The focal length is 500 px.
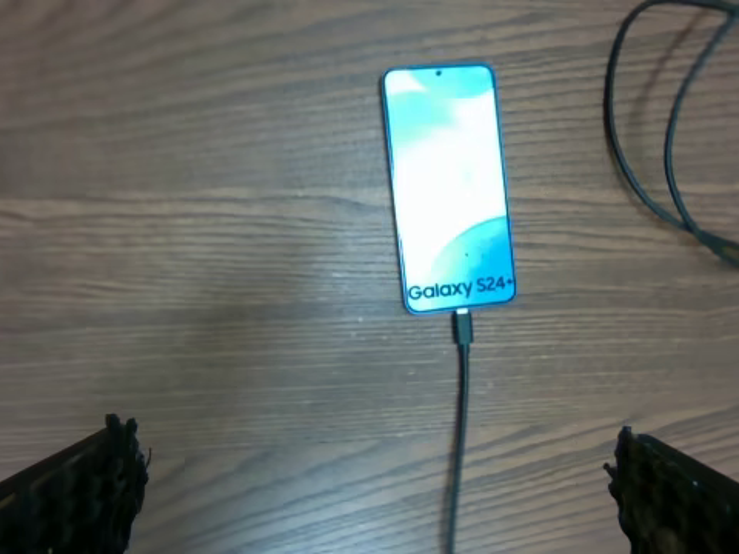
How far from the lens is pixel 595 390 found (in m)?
0.344

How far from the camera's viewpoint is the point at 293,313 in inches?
12.57

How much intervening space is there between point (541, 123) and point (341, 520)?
0.974 ft

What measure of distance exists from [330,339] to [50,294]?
0.558 ft

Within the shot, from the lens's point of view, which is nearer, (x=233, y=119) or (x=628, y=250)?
(x=233, y=119)

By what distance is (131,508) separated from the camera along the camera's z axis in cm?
9.3

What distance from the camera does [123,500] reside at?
3.52 inches

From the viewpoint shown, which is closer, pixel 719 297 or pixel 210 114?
pixel 210 114

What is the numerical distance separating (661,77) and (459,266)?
20.5cm

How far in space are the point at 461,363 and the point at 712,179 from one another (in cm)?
23.0

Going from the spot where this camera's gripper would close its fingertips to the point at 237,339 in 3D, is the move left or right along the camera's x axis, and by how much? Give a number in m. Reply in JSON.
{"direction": "left", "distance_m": 0.084}

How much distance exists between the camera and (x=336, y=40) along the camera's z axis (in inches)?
12.70

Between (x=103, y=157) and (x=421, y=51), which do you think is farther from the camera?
(x=421, y=51)

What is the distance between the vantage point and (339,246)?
32.3 cm

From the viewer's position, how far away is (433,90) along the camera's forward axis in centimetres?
32.1

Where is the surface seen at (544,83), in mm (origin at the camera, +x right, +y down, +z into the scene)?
(120, -133, 339)

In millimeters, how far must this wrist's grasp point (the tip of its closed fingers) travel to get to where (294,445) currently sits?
242

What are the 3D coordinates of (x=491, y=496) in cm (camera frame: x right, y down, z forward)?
(8.3, 14.9, 33.5)

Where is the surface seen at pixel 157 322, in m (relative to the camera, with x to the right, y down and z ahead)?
(-0.130, 0.028, 0.310)

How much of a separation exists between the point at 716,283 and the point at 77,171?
43.8cm

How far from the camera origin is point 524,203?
337 millimetres

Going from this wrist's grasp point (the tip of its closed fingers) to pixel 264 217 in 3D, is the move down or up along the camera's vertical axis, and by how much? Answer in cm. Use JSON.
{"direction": "up", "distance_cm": 7.1}

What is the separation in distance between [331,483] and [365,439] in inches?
1.41

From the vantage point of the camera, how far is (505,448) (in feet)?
1.104

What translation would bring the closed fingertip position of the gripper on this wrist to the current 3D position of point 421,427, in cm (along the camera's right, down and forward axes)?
(3.3, 6.5, 23.4)
